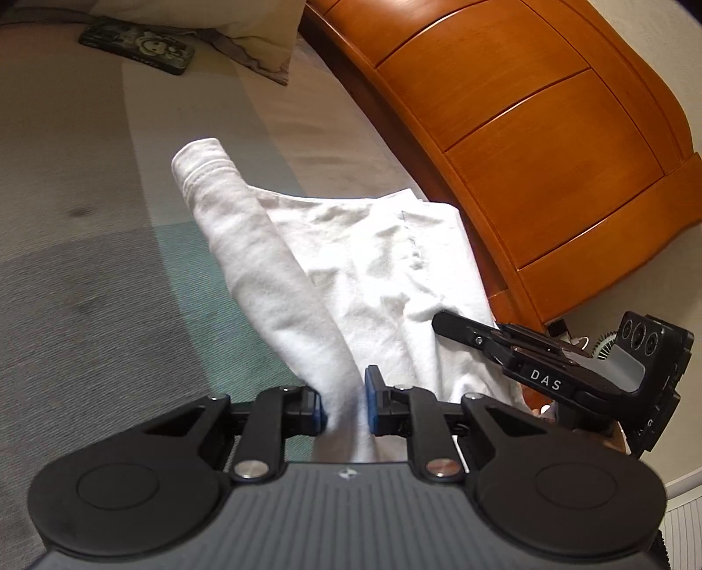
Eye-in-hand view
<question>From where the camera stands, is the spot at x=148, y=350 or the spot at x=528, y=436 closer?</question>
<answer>Looks like the spot at x=528, y=436.</answer>
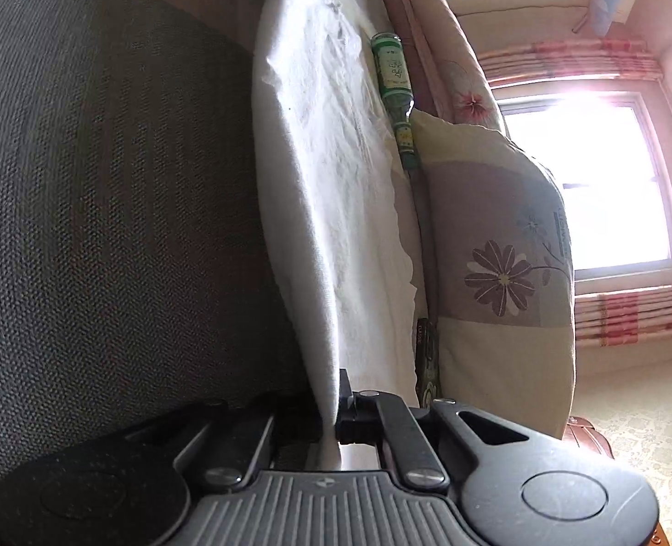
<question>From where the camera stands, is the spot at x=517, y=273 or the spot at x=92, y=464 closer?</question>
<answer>Looks like the spot at x=92, y=464.</answer>
